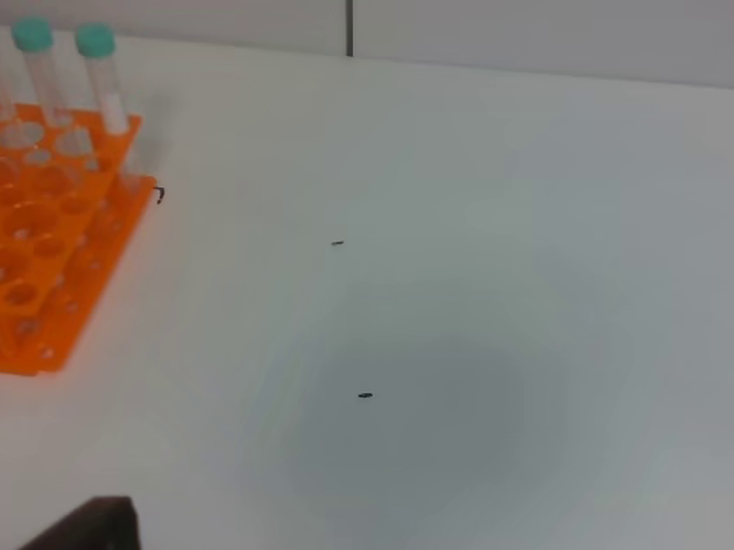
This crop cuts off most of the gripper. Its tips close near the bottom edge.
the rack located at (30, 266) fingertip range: 0.394 m
